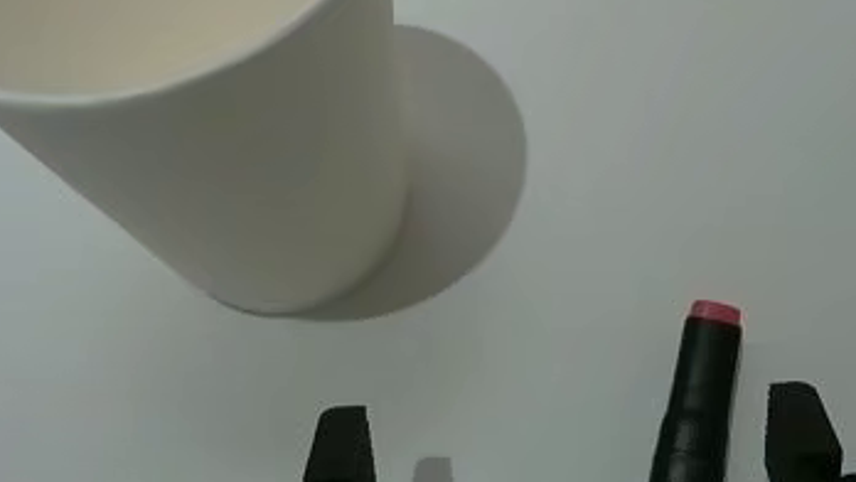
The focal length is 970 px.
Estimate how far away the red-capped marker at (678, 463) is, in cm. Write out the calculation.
Real span ~ 1.5 cm
Edges: (655, 459), (723, 472)
Span in pixels = sqrt((723 - 655)**2 + (472 - 459)**2) = 69 px
Distance from the camera = focal length * real span / span in pixels = 970 * 1.5 / 69 = 21.1 cm
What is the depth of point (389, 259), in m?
0.249
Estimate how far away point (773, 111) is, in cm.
26.7
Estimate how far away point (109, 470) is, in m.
0.226
